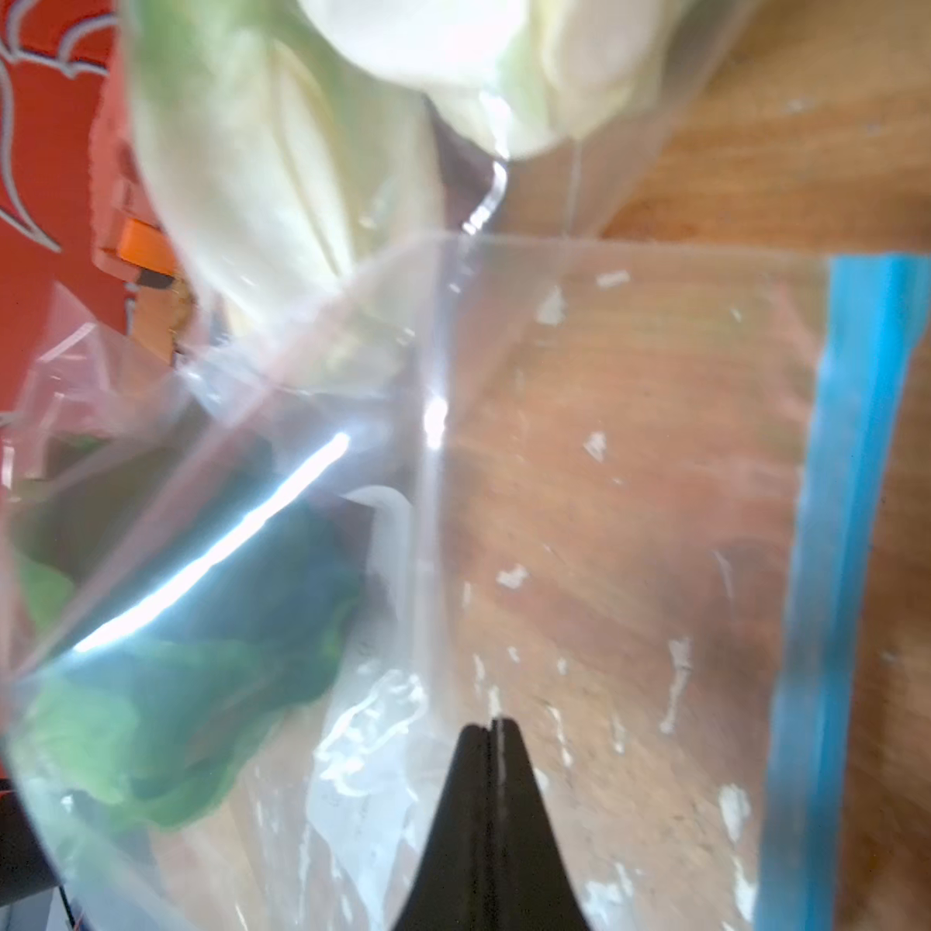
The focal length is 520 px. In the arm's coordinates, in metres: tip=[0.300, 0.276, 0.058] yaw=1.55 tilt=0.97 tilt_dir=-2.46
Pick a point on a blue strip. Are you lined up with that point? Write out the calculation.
Blue strip: pixel (842, 525)
Where the gripper would land, going straight down: (622, 708)
Gap right in the image: about 0.050 m
Gap up in the image: about 0.039 m
Image right, in the arm's axes = (cos(yaw), sin(yaw)) = (cos(1.55), sin(1.55)) = (0.021, 1.000)
Image up, in the arm's axes = (-sin(yaw), cos(yaw)) = (-1.000, 0.021)
Move = gap right * image right + gap up * image up = 0.050 * (0.021, 1.000) + 0.039 * (-1.000, 0.021) = (-0.038, 0.051) m
New position = tip + move = (0.300, 0.276) + (-0.038, 0.051) = (0.262, 0.327) m
Length of the move = sqrt((-0.038)^2 + 0.051^2) = 0.064 m
Lined up (within 0.02 m)? 0.064 >= 0.02, so no
